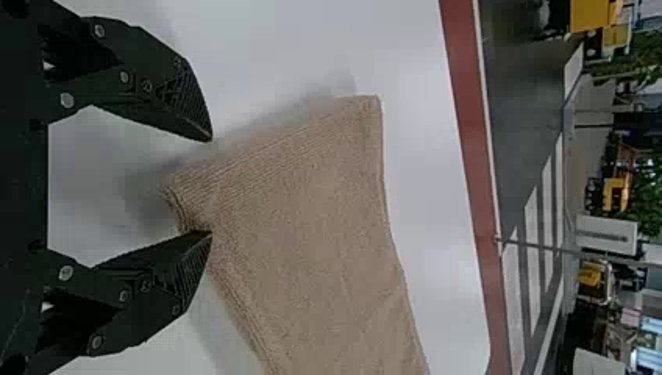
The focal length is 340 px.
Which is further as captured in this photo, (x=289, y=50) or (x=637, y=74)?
(x=637, y=74)

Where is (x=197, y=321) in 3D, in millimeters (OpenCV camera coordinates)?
(-88, 89, 222)

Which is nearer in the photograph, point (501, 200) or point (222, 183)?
point (222, 183)

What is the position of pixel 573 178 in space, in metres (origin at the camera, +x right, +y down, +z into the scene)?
(4.690, -0.139, 6.477)

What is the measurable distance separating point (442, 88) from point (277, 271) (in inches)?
12.96

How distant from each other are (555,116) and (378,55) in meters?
5.808

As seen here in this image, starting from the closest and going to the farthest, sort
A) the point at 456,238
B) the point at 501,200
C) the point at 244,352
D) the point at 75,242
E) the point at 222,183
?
the point at 75,242 → the point at 222,183 → the point at 244,352 → the point at 456,238 → the point at 501,200

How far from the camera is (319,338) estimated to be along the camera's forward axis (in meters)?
0.278

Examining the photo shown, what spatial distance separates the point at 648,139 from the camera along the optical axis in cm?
903.1

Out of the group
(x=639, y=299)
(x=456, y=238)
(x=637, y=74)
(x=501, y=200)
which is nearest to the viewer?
(x=456, y=238)

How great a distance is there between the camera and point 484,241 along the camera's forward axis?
10.277 ft

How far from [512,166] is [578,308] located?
19.034 feet

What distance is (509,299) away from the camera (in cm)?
382.9

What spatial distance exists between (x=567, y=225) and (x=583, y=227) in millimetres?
339

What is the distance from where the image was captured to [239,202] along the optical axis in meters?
0.217

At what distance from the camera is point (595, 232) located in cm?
617.8

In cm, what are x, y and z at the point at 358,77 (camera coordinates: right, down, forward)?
(2.6, -10.4, 32.2)

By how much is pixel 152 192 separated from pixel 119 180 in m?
0.019

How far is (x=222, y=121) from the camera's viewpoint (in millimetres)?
225

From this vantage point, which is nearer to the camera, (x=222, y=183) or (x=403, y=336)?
(x=222, y=183)

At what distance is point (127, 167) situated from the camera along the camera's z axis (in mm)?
185

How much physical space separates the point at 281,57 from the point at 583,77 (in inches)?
331.60

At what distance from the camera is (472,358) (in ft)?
1.982
